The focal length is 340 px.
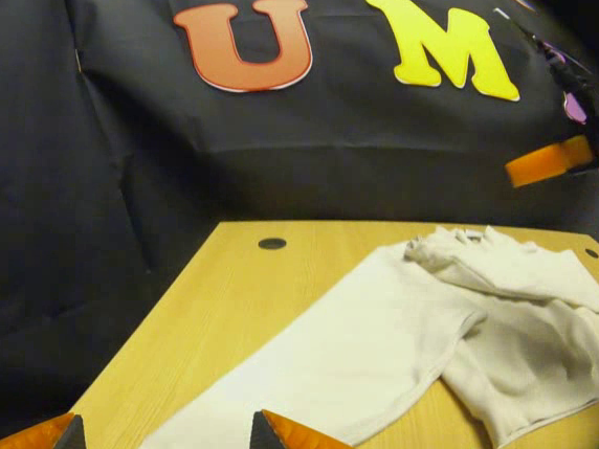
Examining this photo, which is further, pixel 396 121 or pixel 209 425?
pixel 396 121

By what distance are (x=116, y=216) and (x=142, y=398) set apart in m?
0.590

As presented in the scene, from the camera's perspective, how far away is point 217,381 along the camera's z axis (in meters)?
0.268

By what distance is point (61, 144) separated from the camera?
0.568 metres

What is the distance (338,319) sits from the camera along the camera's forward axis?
368 millimetres

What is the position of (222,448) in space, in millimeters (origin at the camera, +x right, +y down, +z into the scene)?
(-42, 185, 190)

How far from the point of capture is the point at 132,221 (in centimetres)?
76.4

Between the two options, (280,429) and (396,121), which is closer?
(280,429)

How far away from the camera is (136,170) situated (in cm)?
73.3

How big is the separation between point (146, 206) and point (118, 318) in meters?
0.331

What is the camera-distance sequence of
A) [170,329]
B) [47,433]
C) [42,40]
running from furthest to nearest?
[42,40] → [170,329] → [47,433]

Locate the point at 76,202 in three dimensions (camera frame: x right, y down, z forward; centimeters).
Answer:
(-46.6, -7.2, 60.4)

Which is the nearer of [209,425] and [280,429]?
[280,429]

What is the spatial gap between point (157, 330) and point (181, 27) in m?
0.749

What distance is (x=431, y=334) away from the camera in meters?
0.338

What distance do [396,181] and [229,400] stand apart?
653 mm

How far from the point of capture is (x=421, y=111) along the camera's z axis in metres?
0.703

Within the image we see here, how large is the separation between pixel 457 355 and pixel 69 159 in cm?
77.6

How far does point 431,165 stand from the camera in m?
0.741

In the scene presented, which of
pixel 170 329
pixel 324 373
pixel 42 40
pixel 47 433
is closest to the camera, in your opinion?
pixel 47 433

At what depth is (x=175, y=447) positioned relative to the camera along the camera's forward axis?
18.3 centimetres

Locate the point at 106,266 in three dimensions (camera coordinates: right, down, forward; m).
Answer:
(-0.442, 0.103, 0.672)

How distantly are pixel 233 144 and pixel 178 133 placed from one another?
0.129 m
